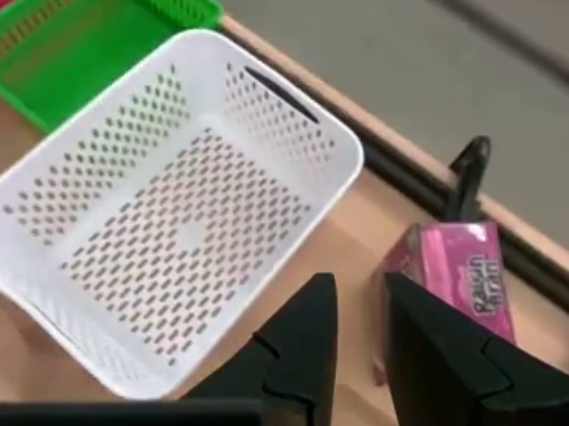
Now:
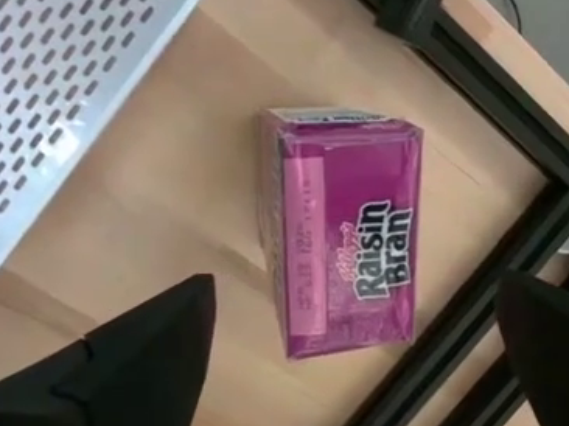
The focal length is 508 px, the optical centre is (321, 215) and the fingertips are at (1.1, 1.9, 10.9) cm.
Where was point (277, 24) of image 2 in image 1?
[377, 226]
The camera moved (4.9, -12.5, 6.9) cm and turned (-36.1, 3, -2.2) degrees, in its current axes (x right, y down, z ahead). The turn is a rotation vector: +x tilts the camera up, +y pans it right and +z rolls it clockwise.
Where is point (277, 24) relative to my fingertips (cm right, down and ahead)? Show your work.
Same point in image 1: (377, 226)
Lens distortion: small
Corrected for the turn = (377, 226) rotated by (36.1, -3, 2.2) degrees = (365, -136)
Shift in y = -136 - 24 = -160 px
Pixels from centre = -136 - 215 = -351 px
Depth = (focal length * move down - pixels from centre * move ahead) / shift = (508 * (-12.5) - (-351) * 6.9) / (-160) = (-6350 - (-2421.9)) / (-160) = -3928.1 / (-160) = 24.6 cm
Right of the camera = (x - centre x) * depth / focal length = (277 - 321) * 24.6 / 508 = -2.1 cm
Down from the camera = (y - centre y) * depth / focal length = (24 - 215) * 24.6 / 508 = -9.2 cm
From the fingertips = (right, down, depth) - fingertips = (-2.1, -9.2, 24.6) - (1.1, 1.9, 10.9) = (-3.2, -11.1, 13.7) cm
Between the fingers? no
